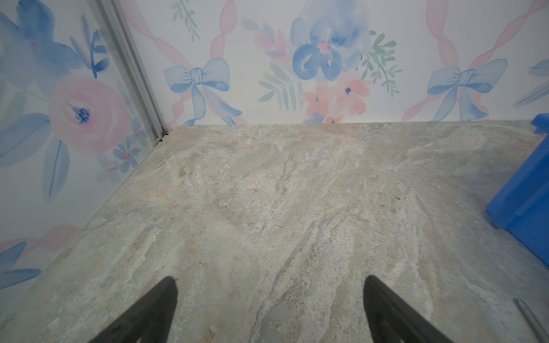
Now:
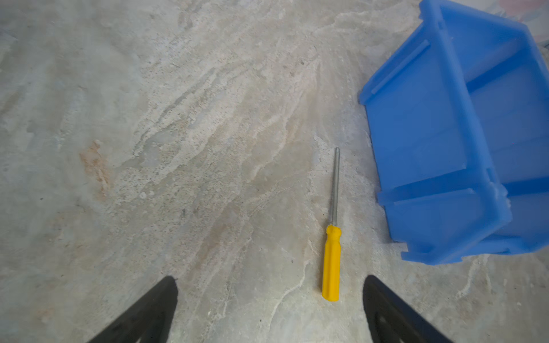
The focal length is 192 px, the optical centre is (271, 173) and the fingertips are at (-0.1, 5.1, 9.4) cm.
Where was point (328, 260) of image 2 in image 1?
out of view
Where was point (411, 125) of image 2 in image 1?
out of view
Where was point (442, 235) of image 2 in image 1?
out of view
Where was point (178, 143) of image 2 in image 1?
[298, 320]
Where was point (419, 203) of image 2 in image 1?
out of view
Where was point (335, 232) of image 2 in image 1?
out of view
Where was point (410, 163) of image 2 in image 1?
out of view
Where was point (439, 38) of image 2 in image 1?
out of view
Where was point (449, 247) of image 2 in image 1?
out of view
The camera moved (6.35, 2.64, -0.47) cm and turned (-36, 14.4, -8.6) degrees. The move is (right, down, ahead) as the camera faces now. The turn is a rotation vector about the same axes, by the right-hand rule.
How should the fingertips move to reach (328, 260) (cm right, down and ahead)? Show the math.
Same point in image 1: out of view, so can't triangulate
Depth ≈ 19.8 cm
Right of the camera ≈ 5.9 cm
Down from the camera ≈ 8.4 cm
From the fingertips = (right, down, depth) - fingertips = (5.9, 8.4, 19.8) - (-0.1, 5.1, 9.4) = (6.0, 3.3, 10.4) cm
Would closing now pinch that exact spot? no
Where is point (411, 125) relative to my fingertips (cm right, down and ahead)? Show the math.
Same point in image 1: out of view, so can't triangulate
Depth ≈ 20.2 cm
Right of the camera ≈ 14.7 cm
Down from the camera ≈ -4.7 cm
From the fingertips = (right, down, depth) - fingertips = (14.7, -4.7, 20.2) - (-0.1, 5.1, 9.4) = (14.8, -9.8, 10.8) cm
Would closing now pinch that exact spot? no
